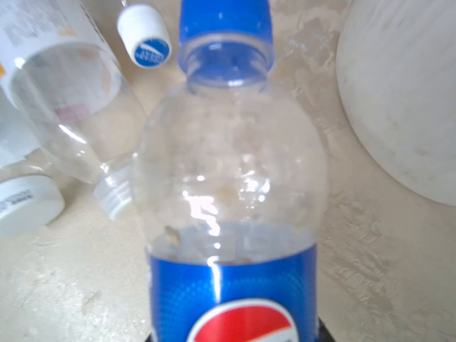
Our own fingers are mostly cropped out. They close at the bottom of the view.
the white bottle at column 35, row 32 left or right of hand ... Left
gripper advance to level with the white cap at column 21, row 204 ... 5.6 centimeters
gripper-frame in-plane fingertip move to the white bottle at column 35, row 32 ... Left: 11.0 centimeters, up: 10.4 centimeters
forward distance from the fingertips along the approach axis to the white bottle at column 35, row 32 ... 8.3 centimeters
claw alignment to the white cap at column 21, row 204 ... Left: 13.0 centimeters, up: 2.1 centimeters
